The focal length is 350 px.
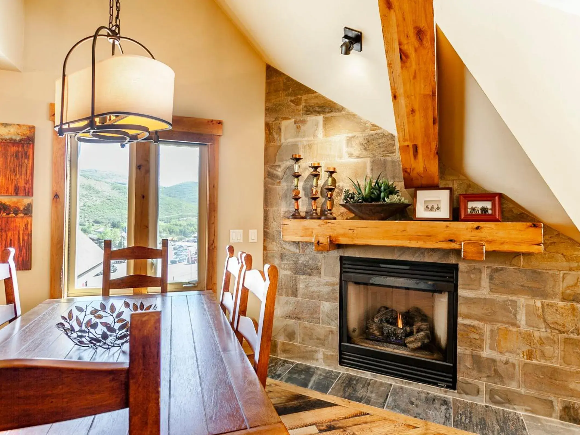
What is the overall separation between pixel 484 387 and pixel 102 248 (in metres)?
2.85

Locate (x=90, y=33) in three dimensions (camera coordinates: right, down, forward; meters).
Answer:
(-1.50, -1.38, 2.59)

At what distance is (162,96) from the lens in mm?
1413

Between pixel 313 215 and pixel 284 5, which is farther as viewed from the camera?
pixel 313 215

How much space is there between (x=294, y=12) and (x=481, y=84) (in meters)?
1.23

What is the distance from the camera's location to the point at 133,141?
1.64 m

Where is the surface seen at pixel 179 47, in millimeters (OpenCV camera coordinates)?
(-887, -1367, 2782)

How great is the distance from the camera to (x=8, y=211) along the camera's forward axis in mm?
2399

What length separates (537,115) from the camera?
152cm

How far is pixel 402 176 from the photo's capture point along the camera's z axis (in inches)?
97.7

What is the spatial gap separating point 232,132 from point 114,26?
4.37ft

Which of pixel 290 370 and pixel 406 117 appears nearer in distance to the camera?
pixel 406 117

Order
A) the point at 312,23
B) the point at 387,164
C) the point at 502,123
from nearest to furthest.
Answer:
the point at 502,123
the point at 312,23
the point at 387,164

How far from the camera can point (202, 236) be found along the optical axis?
287 centimetres

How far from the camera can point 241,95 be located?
9.65 ft

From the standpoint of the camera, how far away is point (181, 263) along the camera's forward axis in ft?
9.22

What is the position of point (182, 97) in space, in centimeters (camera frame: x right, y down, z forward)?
(-87, -97, 278)

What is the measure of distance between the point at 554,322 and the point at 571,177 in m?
0.94

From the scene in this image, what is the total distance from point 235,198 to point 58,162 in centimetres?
131

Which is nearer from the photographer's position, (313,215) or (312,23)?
(312,23)

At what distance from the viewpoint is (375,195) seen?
2383 millimetres

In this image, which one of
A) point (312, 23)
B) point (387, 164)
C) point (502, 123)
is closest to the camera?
point (502, 123)

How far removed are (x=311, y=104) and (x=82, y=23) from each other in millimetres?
1814
